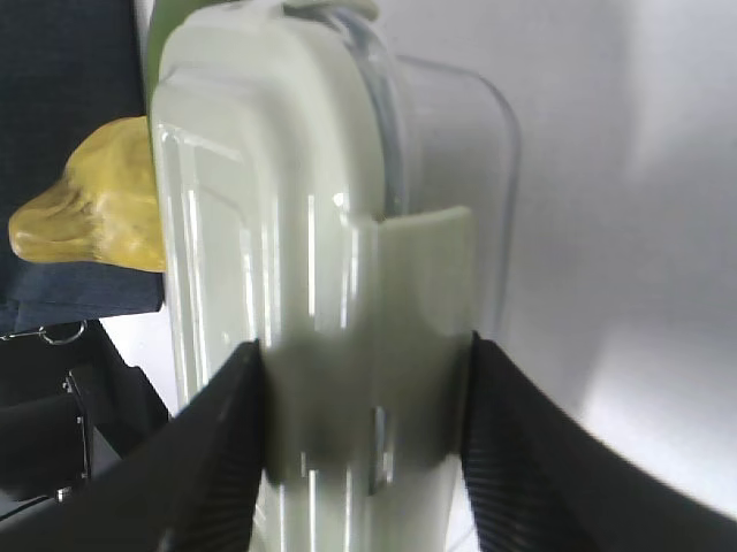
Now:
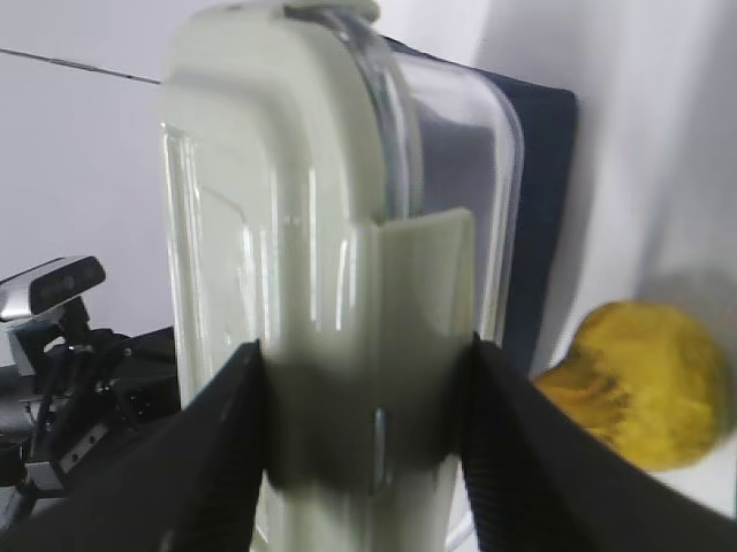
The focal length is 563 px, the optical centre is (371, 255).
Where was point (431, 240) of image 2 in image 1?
moved
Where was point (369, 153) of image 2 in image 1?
moved
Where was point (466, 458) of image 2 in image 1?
on the gripper
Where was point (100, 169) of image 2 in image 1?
out of view
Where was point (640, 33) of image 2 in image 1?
out of view
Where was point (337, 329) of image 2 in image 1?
moved
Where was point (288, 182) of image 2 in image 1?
moved
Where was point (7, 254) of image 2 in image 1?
out of view
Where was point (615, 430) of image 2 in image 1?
[96, 239]
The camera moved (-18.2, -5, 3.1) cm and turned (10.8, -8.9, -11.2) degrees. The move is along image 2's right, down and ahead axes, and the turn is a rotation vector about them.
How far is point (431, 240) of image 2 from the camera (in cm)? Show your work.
Same point in image 1: it moved, so can't triangulate
Depth ~ 9.3 cm
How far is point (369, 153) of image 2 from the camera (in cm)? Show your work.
Same point in image 1: it moved, so can't triangulate
Depth ~ 8.9 cm
